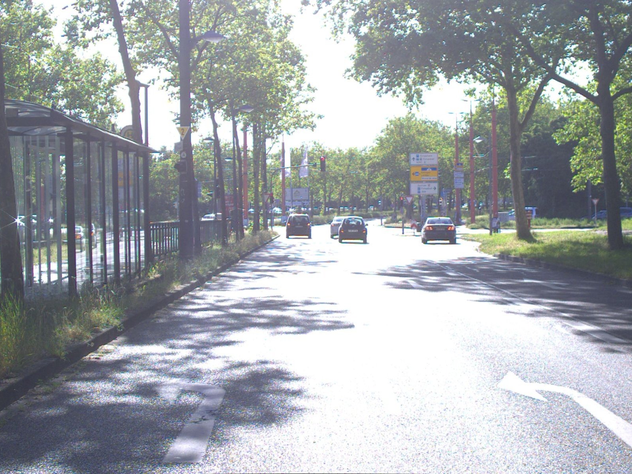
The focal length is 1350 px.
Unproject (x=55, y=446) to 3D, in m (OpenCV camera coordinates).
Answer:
(-1.66, 1.33, 8.62)

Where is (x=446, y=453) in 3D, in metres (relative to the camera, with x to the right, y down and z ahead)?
(0.83, 1.38, 8.68)

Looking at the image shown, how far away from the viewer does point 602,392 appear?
11.7m

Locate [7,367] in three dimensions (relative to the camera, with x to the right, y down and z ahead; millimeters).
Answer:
(-2493, 1047, 10928)

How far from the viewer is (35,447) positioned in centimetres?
870

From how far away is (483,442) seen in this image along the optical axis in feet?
29.7

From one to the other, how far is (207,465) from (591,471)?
7.52 ft

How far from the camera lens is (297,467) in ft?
26.4

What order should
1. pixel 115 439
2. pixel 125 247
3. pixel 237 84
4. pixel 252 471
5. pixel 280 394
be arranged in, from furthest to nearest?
pixel 237 84 → pixel 125 247 → pixel 280 394 → pixel 115 439 → pixel 252 471

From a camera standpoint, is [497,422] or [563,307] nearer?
[497,422]

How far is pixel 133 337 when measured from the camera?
16222mm

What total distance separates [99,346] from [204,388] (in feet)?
10.1

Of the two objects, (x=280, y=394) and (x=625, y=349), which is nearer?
(x=280, y=394)

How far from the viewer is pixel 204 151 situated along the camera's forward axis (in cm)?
4040

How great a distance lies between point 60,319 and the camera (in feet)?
46.8

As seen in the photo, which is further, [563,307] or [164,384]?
[563,307]

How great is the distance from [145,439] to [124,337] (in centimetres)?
731

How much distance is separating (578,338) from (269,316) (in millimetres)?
5106

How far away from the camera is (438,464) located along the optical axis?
8250 millimetres

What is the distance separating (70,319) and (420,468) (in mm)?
7240

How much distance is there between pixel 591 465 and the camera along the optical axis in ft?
26.7

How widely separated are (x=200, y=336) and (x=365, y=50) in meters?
40.6

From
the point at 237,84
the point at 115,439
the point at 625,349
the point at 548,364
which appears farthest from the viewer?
the point at 237,84
